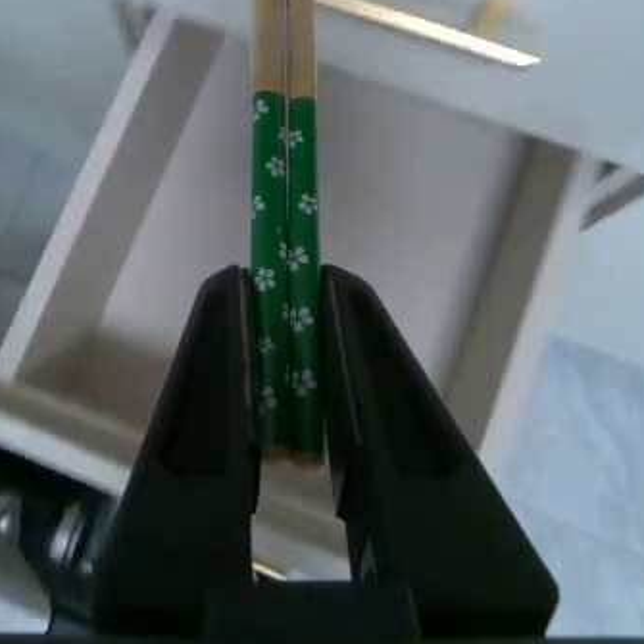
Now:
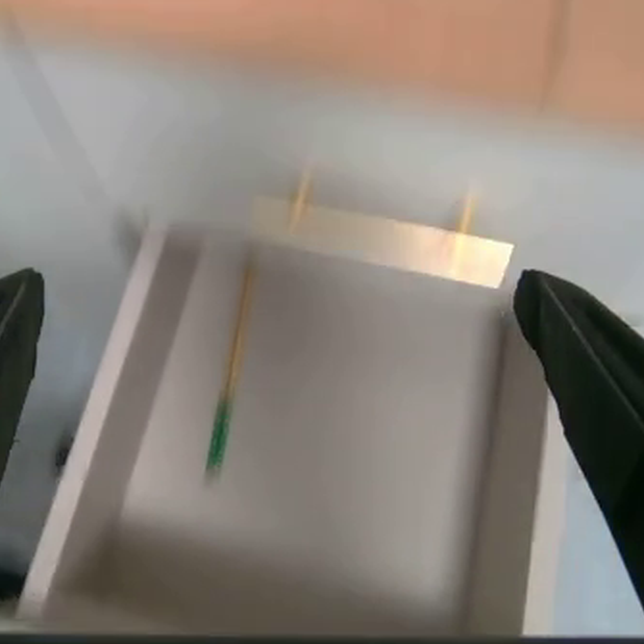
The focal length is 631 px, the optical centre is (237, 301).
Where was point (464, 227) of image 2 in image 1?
[488, 33]
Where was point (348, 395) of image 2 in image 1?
[341, 242]
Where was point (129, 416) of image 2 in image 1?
[114, 229]
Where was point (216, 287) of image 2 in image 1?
[220, 115]
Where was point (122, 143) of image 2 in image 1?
out of view
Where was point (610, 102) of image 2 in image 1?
out of view
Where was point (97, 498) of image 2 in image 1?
[73, 304]
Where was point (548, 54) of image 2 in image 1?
out of view
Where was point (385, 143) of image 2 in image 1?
out of view
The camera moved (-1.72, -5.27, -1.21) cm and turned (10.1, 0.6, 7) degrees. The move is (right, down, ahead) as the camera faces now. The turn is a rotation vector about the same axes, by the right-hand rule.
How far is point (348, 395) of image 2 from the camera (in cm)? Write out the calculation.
Same point in image 1: (341, 242)
Lens distortion: small
Corrected for the turn = (341, 242) rotated by (-10.1, -0.6, -7) degrees = (333, 341)
Parallax in y = 341 - 395 = -54 px
Pixels from centre = 341 - 301 = 40 px
Depth = (focal length * move down - pixels from centre * move ahead) / parallax = (631 * (-5.27) - 40 * (-1.21)) / (-54) = (-3325.37 - (-48.4)) / (-54) = -3276.97 / (-54) = 60.7 cm
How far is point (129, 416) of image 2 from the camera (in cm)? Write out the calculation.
Same point in image 1: (114, 229)
Lens distortion: small
Corrected for the turn = (114, 229) rotated by (-10.1, -0.6, -7) degrees = (106, 356)
Parallax in y = 356 - 416 = -60 px
Pixels from centre = 356 - 301 = 55 px
Depth = (focal length * move down - pixels from centre * move ahead) / parallax = (631 * (-5.27) - 55 * (-1.21)) / (-60) = (-3325.37 - (-66.55)) / (-60) = -3258.82 / (-60) = 54.3 cm
